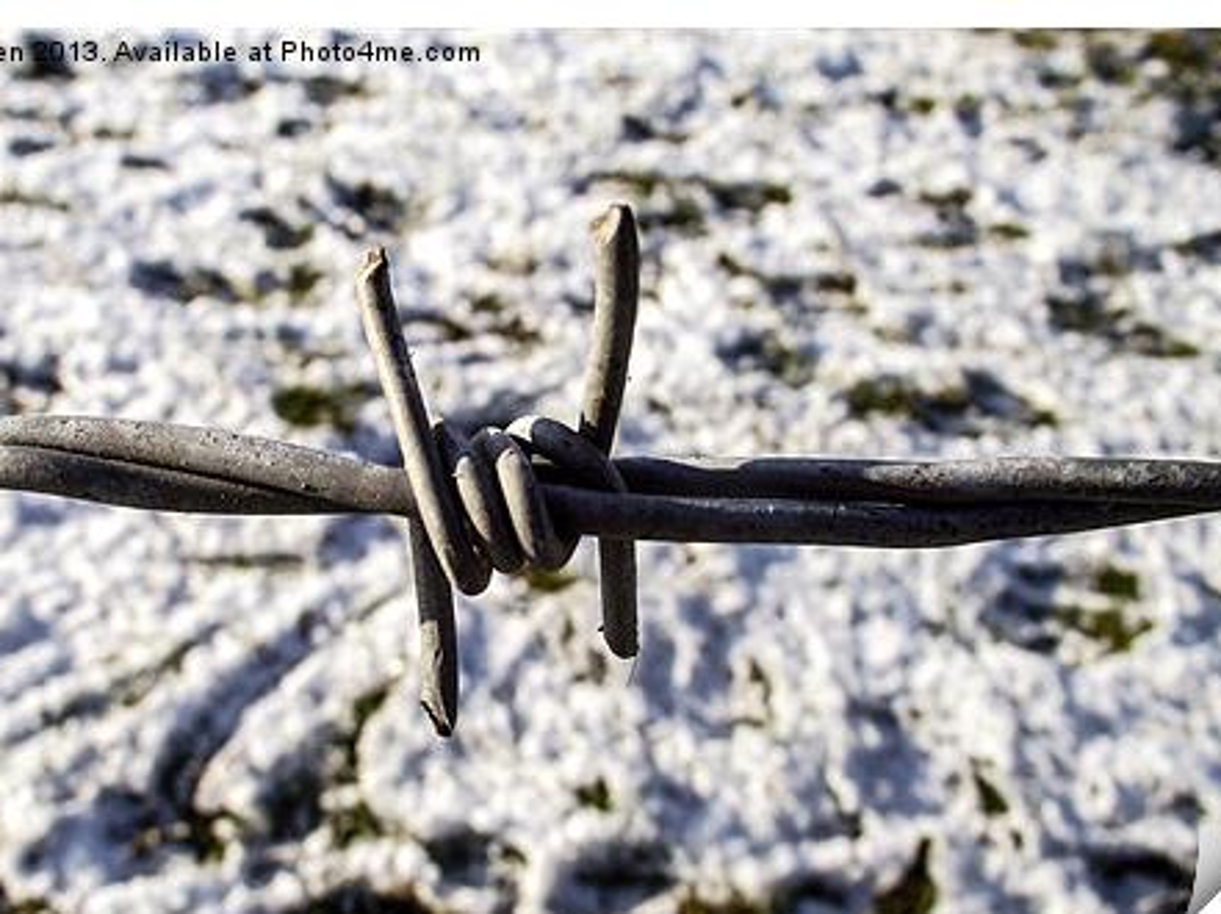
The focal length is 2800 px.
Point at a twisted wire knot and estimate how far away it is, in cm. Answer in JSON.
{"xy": [505, 472], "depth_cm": 16.0}
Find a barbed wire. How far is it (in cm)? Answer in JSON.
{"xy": [508, 472], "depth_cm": 16.0}
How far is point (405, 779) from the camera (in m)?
0.234
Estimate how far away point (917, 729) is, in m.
0.239
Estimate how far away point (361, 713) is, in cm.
23.8
